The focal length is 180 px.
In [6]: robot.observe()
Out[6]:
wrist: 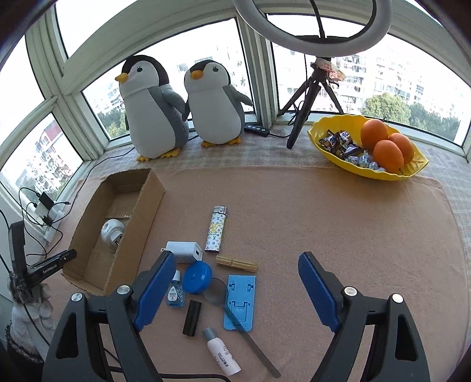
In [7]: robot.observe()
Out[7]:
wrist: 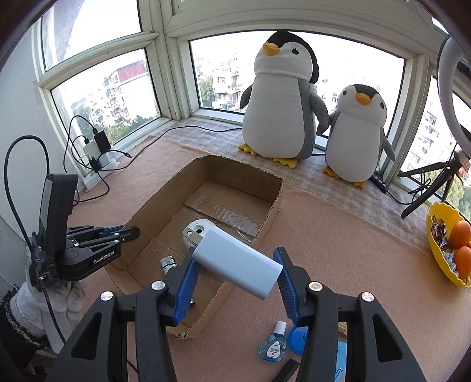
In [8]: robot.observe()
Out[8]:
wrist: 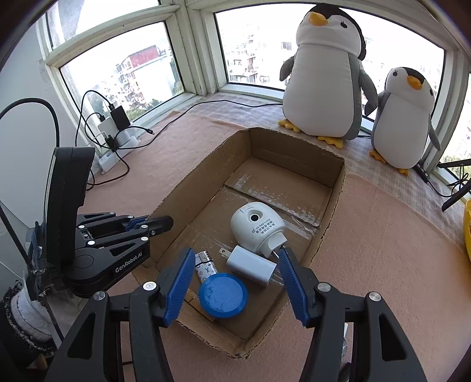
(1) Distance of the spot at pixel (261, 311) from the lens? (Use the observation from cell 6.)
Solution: 20.2 centimeters
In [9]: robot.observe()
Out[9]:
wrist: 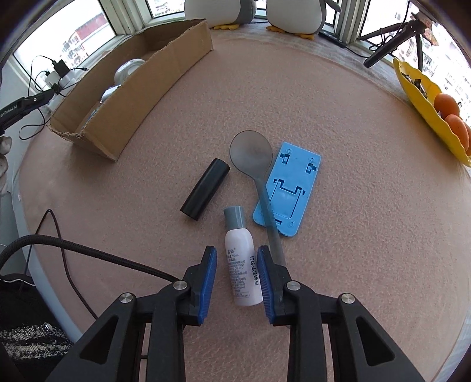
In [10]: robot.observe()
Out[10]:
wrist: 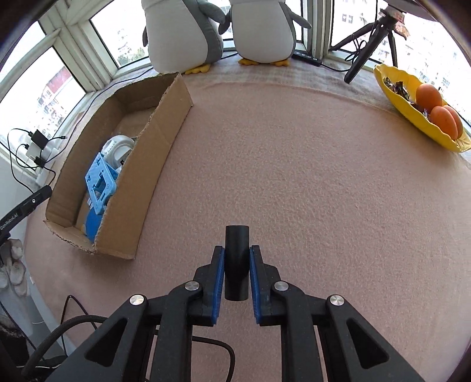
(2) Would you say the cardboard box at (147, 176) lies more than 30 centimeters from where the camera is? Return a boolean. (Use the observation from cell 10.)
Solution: false
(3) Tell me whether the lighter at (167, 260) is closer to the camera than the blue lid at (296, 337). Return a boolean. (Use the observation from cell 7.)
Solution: false
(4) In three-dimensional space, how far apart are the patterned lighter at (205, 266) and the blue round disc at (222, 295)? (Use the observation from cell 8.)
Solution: 4.6 centimeters
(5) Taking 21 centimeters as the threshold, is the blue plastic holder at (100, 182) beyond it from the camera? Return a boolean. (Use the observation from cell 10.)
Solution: false
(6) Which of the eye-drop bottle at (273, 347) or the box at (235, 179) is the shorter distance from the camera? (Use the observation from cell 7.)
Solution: the eye-drop bottle
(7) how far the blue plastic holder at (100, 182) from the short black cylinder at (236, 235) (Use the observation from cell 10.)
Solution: 14.7 centimeters
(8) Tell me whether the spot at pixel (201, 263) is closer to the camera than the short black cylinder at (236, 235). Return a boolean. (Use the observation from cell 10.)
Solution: false
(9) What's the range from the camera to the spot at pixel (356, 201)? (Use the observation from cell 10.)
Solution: 16.2 centimeters
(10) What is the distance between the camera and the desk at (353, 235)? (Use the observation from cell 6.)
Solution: 23.5 centimeters
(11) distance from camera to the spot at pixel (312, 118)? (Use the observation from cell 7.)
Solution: 33.0 centimeters
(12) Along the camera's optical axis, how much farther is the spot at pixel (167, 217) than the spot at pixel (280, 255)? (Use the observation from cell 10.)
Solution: 3.1 centimeters
